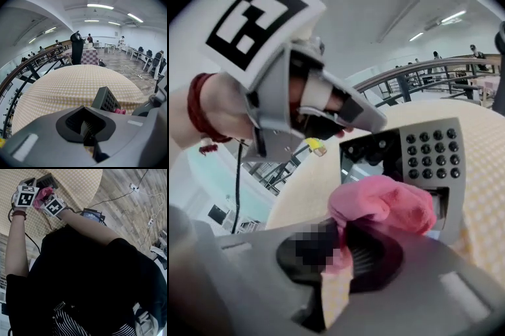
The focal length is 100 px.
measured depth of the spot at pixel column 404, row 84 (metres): 0.638
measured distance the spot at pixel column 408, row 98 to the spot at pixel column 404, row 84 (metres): 0.138
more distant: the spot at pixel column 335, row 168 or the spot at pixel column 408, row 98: spot at pixel column 408, row 98
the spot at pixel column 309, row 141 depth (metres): 0.519
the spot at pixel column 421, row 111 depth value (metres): 0.314
